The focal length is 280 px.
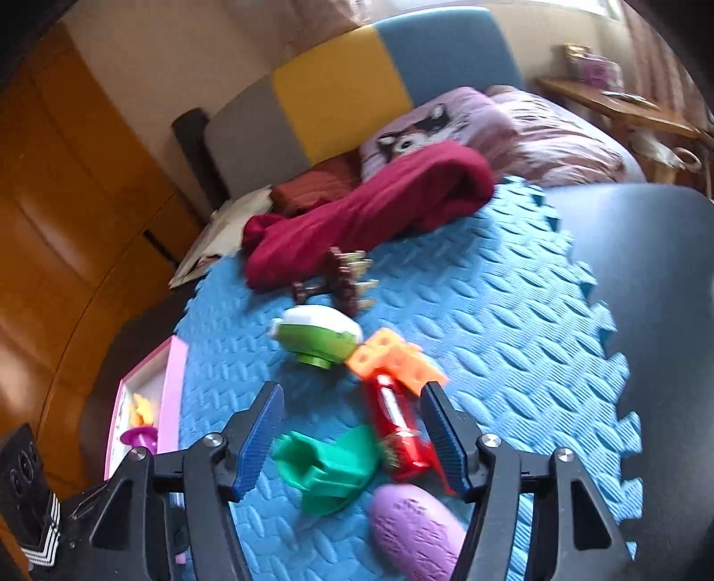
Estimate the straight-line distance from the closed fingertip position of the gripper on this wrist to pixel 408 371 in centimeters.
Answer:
5.4

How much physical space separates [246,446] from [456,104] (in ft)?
2.239

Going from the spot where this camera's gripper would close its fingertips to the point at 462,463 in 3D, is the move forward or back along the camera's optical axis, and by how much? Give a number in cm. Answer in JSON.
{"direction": "back", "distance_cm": 6.3}

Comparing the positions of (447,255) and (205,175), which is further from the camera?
(205,175)

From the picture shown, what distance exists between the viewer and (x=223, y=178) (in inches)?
35.66

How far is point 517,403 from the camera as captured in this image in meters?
0.145

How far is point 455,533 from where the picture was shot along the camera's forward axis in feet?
0.314

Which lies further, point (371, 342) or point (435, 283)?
point (435, 283)

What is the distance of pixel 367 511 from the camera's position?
0.463 feet

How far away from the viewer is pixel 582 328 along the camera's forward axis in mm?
148

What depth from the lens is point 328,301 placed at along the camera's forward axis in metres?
0.277

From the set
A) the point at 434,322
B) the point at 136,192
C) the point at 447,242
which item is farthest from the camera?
the point at 136,192

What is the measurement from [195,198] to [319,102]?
98.0cm

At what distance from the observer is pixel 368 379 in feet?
0.594

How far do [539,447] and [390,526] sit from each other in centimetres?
9.9

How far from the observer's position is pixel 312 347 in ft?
0.615

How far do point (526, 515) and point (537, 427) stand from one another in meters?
0.056

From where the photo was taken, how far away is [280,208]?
533 millimetres

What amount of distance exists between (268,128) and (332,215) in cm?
71.2

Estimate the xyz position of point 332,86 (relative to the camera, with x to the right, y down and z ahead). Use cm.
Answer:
(-5.4, -67.2, 61.3)

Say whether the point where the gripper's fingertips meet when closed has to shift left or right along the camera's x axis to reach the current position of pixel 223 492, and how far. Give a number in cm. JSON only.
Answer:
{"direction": "left", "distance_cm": 3.7}

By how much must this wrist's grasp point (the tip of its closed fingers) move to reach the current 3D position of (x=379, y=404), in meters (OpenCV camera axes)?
(0.017, 0.021, 0.034)

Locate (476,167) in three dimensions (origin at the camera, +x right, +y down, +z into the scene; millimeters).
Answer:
(112, -129, 202)

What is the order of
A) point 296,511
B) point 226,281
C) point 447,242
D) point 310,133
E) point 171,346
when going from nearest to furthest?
point 296,511 < point 447,242 < point 171,346 < point 226,281 < point 310,133

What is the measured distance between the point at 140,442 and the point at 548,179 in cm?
64.0

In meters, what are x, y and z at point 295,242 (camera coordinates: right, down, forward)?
(-0.066, -0.083, 0.314)
